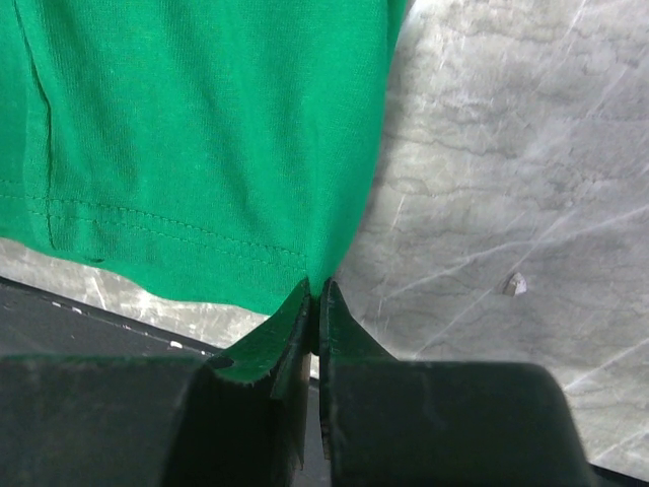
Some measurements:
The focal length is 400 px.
(1) how far away is the spot at [469, 98] from the camera in this shot
Tell me briefly.
Solution: I'd say 111 mm.
(2) The spot at [343, 301] is how far from the camera? Tell me briefly.
Solution: About 120 mm from the camera.
(3) Quick sanity check: the spot at [633, 364] more than 300 mm out from the camera? Reply YES or NO.
Solution: NO
(4) Which is nearer to the camera, would you say: the spot at [546, 355] or the spot at [461, 99]? Tell me briefly.
Solution: I'd say the spot at [461, 99].
